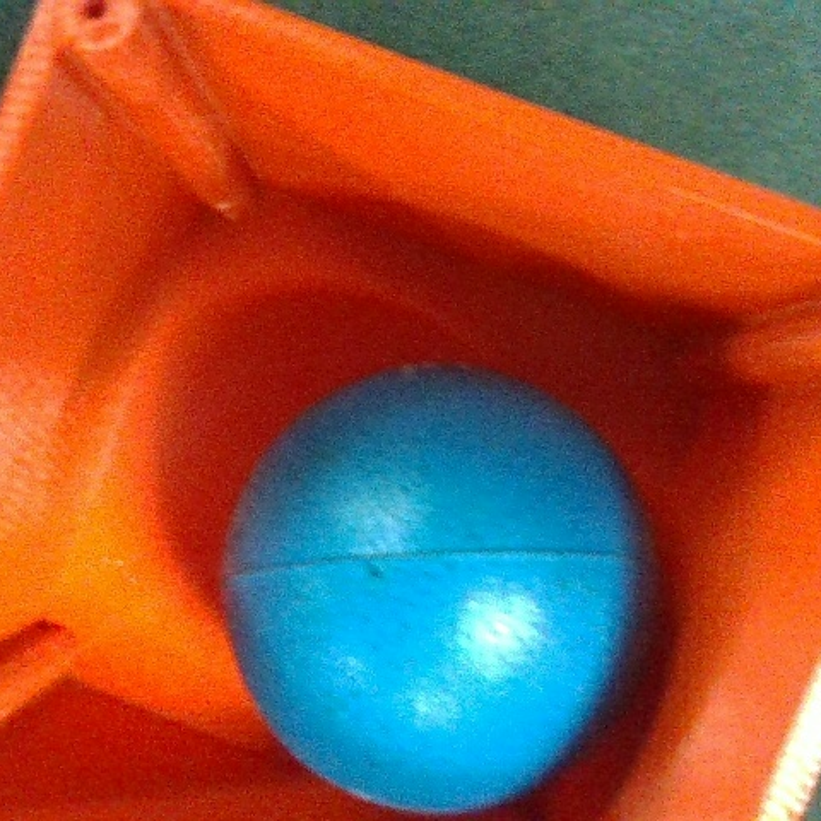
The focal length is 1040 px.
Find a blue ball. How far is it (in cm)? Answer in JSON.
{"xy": [435, 568], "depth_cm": 12.2}
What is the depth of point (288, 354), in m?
0.18
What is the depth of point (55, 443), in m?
0.16
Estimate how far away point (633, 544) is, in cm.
13.2
